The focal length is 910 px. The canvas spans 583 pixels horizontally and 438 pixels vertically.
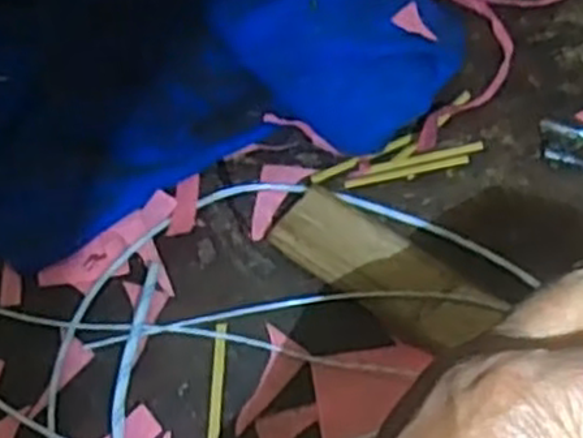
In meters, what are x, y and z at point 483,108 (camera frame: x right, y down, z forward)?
(0.115, -0.066, 0.555)

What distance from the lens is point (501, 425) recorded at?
0.712ft

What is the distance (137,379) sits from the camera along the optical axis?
43.8 cm

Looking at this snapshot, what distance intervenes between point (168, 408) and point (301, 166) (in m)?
0.166

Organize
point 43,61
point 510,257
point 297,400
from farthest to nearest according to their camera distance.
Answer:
point 43,61 > point 510,257 > point 297,400

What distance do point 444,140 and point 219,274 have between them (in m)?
0.161

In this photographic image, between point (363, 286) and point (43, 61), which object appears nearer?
point (363, 286)

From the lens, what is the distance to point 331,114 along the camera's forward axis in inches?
20.03

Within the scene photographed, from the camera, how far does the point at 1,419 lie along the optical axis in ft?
1.394

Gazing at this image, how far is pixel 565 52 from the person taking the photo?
58.2 cm

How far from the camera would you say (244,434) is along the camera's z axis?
0.429 m

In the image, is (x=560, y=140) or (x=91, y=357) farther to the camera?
(x=560, y=140)

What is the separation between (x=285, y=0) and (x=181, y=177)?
12.0 cm

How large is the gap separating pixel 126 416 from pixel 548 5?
1.260 feet

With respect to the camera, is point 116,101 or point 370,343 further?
point 116,101

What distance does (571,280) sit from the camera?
0.264m

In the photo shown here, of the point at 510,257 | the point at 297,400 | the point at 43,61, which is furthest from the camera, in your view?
the point at 43,61

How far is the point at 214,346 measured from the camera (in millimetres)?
453

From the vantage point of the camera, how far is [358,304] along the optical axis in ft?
1.519

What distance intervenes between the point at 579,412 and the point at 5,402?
0.964ft

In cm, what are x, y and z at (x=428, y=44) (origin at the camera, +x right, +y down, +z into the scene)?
(7.8, -9.9, 52.6)

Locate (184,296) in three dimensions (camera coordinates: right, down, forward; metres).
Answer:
(-0.056, 0.040, 0.471)

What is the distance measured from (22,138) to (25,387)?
151 mm
